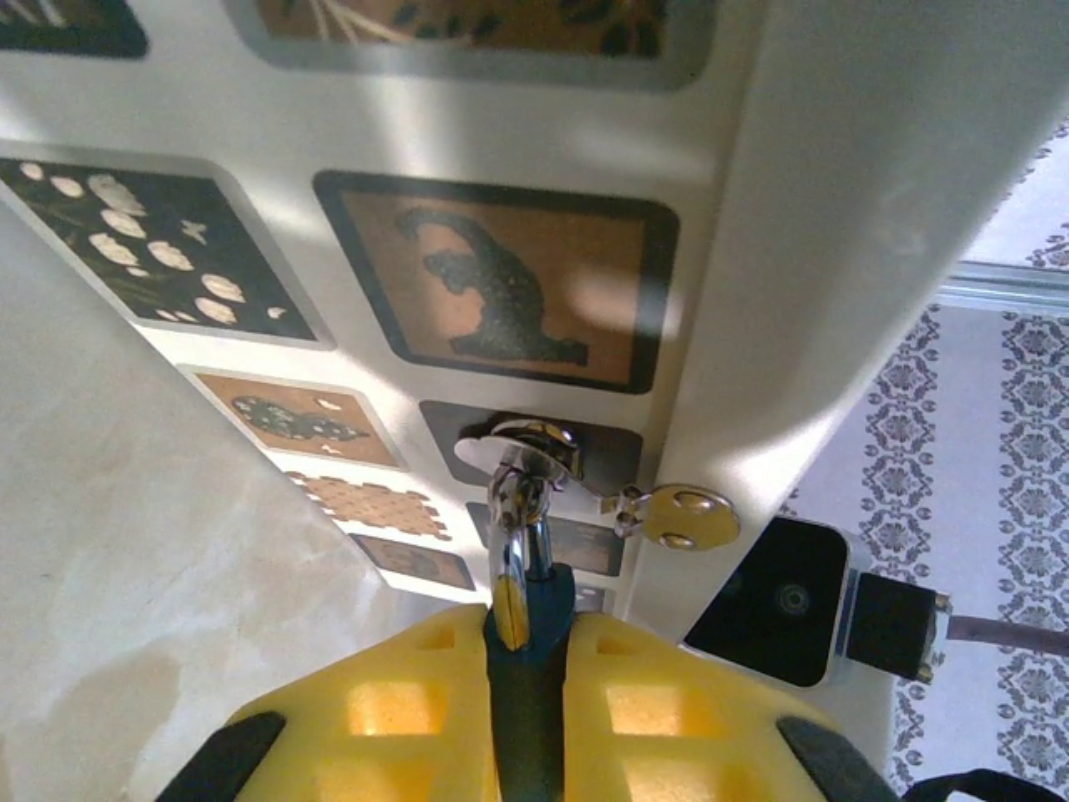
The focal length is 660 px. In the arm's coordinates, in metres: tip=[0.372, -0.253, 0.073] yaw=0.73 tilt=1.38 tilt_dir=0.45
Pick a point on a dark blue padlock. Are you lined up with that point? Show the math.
Dark blue padlock: at (531, 702)
Where the gripper would land if lowered straight down: (172, 576)
Error right in the image ≈ -0.009 m, ignoring height (the point only appears right of the landing spot because of the viewpoint)
Error up in the image ≈ 0.003 m
Image right, in the arm's axes = (cos(yaw), sin(yaw)) = (cos(0.73), sin(0.73)) = (0.745, 0.667)
Image up, in the arm's axes = (-sin(yaw), cos(yaw)) = (-0.667, 0.745)
Move = error right · image right + error up · image up = -0.009 · (0.745, 0.667) + 0.003 · (-0.667, 0.745) = (-0.009, -0.004) m
Goal = tip + move = (0.372, -0.253) + (-0.009, -0.004) = (0.363, -0.257) m
Distance to move = √((-0.009)² + (-0.004)²) = 0.010 m
Lined up (within 0.02 m)? 0.010 < 0.02, so yes
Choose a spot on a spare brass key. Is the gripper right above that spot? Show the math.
Spare brass key: at (689, 515)
Where the gripper would land if lowered straight down: (172, 576)
Error right in the image ≈ 0.009 m
Error up in the image ≈ 0.023 m
Image right, in the arm's axes = (cos(yaw), sin(yaw)) = (cos(0.73), sin(0.73)) = (0.745, 0.667)
Image up, in the arm's axes = (-sin(yaw), cos(yaw)) = (-0.667, 0.745)
Move = error right · image right + error up · image up = 0.009 · (0.745, 0.667) + 0.023 · (-0.667, 0.745) = (-0.009, 0.023) m
Goal = tip + move = (0.372, -0.253) + (-0.009, 0.023) = (0.363, -0.230) m
Distance to move = √((-0.009)² + 0.023²) = 0.025 m
Lined up (within 0.02 m)? 0.025 ≥ 0.02, so no
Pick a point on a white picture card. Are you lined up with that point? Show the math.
White picture card: at (500, 284)
Where the gripper would land if lowered straight down: (172, 576)
Error right in the image ≈ 0.003 m
Error up in the image ≈ 0.056 m
Image right, in the arm's axes = (cos(yaw), sin(yaw)) = (cos(0.73), sin(0.73)) = (0.745, 0.667)
Image up, in the arm's axes = (-sin(yaw), cos(yaw)) = (-0.667, 0.745)
Move = error right · image right + error up · image up = 0.003 · (0.745, 0.667) + 0.056 · (-0.667, 0.745) = (-0.035, 0.044) m
Goal = tip + move = (0.372, -0.253) + (-0.035, 0.044) = (0.337, -0.209) m
Distance to move = √((-0.035)² + 0.044²) = 0.056 m
Lined up (within 0.02 m)? 0.056 ≥ 0.02, so no
